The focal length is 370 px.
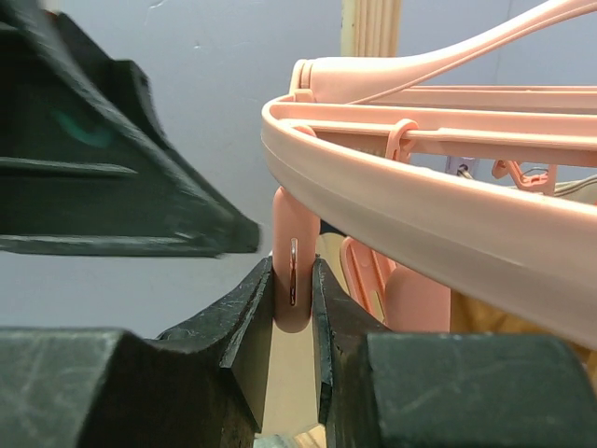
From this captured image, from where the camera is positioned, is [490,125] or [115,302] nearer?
[490,125]

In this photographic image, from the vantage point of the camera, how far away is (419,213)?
0.228ft

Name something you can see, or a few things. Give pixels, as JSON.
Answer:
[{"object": "ring", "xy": [420, 215]}]

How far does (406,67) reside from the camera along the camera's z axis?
17.5cm

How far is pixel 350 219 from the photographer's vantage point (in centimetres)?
8.9

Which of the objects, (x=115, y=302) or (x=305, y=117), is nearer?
(x=305, y=117)

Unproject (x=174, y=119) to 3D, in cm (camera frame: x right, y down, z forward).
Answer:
(-15.1, -11.9, 42.1)

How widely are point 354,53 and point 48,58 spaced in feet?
0.701

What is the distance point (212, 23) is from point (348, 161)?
38.1 centimetres

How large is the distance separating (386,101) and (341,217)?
0.116 m

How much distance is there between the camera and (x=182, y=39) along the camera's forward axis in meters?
0.388

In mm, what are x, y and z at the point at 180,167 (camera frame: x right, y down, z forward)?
(-39, -17, 112)

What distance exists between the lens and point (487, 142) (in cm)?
12.1

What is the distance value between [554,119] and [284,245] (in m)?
0.097

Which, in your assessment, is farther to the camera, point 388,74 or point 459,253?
point 388,74

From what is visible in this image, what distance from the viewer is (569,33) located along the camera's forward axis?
47.7 cm

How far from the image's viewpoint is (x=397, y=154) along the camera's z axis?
0.134 metres

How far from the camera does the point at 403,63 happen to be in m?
0.176
